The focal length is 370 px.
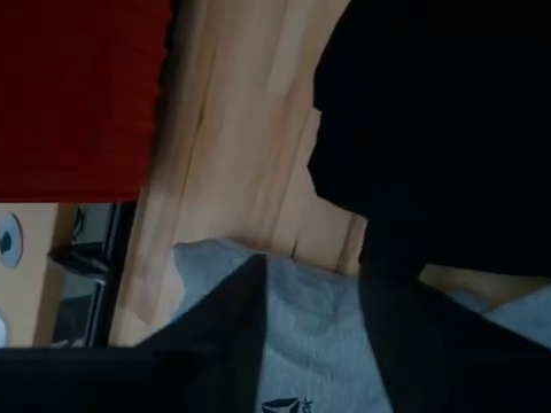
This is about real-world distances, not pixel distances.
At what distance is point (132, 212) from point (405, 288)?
363 millimetres

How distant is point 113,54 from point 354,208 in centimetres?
21.5

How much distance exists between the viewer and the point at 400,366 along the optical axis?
7.6 cm

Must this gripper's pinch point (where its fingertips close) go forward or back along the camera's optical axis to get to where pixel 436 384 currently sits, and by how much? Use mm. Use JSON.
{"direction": "back", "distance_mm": 47}

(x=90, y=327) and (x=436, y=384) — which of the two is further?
(x=90, y=327)

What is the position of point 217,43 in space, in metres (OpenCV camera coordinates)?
(-0.052, -0.148, 0.337)

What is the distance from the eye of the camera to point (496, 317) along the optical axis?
0.19 metres

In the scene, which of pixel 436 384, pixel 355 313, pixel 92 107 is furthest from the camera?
pixel 92 107

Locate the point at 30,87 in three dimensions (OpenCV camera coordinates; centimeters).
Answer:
(-15.8, -7.7, 24.2)

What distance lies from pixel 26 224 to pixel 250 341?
49.0 centimetres

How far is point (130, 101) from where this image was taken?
0.31 m

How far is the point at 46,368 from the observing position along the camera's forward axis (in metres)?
0.04

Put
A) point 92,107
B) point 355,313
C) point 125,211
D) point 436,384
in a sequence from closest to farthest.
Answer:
point 436,384 → point 355,313 → point 92,107 → point 125,211

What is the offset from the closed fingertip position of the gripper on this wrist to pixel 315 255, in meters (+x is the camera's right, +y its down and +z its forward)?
(0.018, 0.017, 0.174)

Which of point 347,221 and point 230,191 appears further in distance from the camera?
point 230,191

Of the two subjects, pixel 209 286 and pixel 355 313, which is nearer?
pixel 355 313

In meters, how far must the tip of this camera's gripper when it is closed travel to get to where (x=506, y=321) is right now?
0.13

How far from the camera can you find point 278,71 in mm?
302

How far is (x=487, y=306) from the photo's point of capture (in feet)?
0.70

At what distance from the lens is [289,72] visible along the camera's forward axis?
296 mm

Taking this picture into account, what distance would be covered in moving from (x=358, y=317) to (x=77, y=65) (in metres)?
0.26

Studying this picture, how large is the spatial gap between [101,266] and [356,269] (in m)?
0.28

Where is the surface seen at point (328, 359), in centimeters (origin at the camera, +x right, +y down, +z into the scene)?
(3.5, 9.9, 23.8)

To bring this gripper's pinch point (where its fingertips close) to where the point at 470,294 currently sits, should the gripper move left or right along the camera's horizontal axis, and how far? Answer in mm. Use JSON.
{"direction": "right", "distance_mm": 104}

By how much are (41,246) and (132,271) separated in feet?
0.42

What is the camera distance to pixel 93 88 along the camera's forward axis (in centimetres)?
27.7

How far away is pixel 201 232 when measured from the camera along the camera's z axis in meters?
0.35
